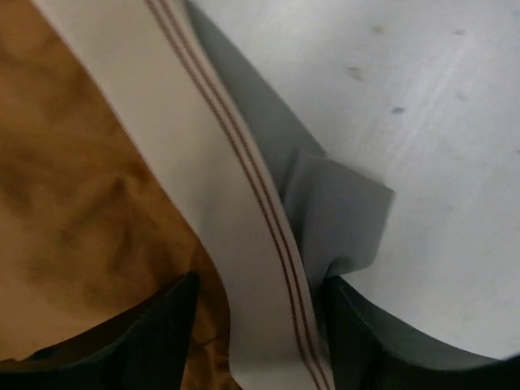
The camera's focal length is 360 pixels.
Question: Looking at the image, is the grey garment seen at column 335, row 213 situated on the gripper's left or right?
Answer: right

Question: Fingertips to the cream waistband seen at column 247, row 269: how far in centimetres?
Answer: 1.9

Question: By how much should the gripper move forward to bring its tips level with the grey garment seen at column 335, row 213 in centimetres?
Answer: 0.9

